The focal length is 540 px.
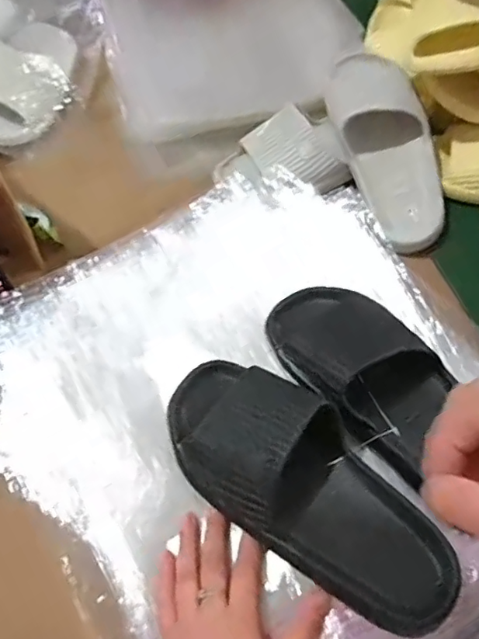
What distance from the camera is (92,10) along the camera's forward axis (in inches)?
35.76

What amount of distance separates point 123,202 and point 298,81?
0.317 meters

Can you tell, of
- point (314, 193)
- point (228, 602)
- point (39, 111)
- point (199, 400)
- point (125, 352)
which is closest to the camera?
point (228, 602)

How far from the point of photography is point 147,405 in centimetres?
49.7

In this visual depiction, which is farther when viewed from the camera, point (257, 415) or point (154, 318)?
point (154, 318)

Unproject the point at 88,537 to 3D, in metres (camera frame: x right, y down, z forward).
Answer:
(-0.124, 0.182, 0.467)

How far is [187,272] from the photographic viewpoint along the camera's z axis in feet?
1.878

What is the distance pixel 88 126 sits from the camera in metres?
0.813

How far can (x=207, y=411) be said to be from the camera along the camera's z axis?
0.449 metres

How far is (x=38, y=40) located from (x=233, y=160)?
414mm

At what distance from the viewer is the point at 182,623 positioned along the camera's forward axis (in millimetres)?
401

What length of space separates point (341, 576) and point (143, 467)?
0.187 m

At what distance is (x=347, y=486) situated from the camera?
408mm

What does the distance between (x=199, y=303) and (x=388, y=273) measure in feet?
0.639

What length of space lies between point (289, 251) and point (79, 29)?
598 millimetres

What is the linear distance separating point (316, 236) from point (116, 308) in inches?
8.53

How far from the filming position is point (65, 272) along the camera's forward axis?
0.559 meters

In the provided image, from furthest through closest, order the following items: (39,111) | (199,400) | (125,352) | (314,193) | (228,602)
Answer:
(39,111) → (314,193) → (125,352) → (199,400) → (228,602)

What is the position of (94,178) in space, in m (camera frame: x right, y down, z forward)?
(-0.207, -0.204, 0.820)

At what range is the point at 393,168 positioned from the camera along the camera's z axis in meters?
0.609

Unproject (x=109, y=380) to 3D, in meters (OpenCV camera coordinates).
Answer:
(-0.116, 0.055, 0.508)

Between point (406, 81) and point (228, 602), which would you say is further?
point (406, 81)

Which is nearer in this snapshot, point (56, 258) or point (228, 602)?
point (228, 602)
